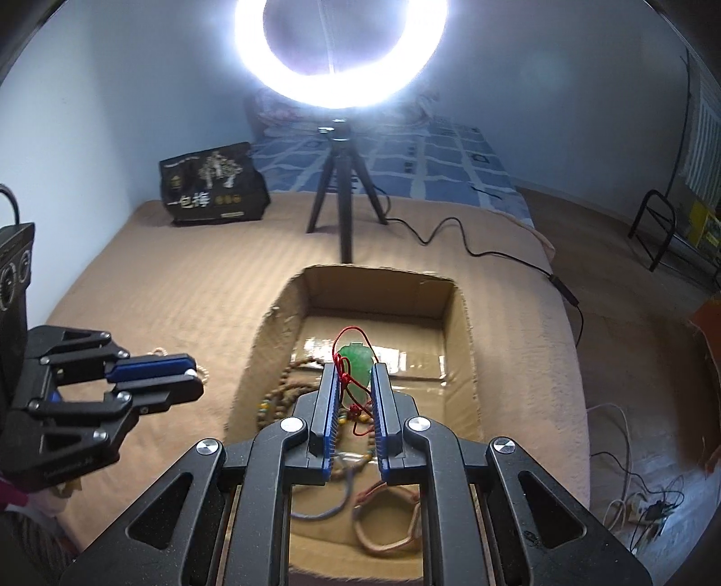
Q1. If I'm looking through this camera, how far away is the green pendant at (356, 361)? Use millimetres. Digits only.
A1. 128

Q2. Answer this for the image: point (428, 283) closer to the camera than point (390, 141)?
A2. Yes.

Q3. Please verify whether the lens is less than 80 millimetres from point (469, 379).
A3. No.

Q4. From where this photo was taken, how far away is point (472, 412)? Use millimetres. Digits only.
A4. 178

Q5. Give me the range from the camera to point (402, 109). Use millimetres. Digits only.
A5. 843

